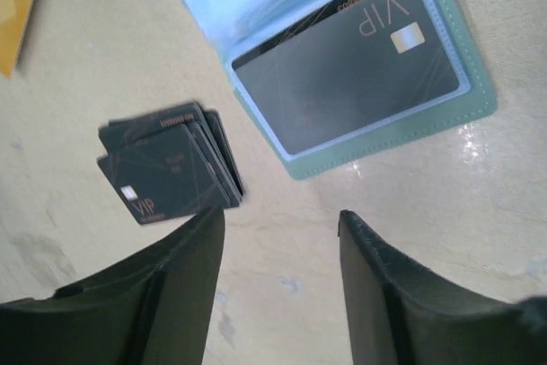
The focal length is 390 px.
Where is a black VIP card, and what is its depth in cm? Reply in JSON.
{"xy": [355, 66], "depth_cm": 16.4}
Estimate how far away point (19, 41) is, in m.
0.224
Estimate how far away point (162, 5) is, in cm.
19.0
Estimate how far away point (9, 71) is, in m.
0.239
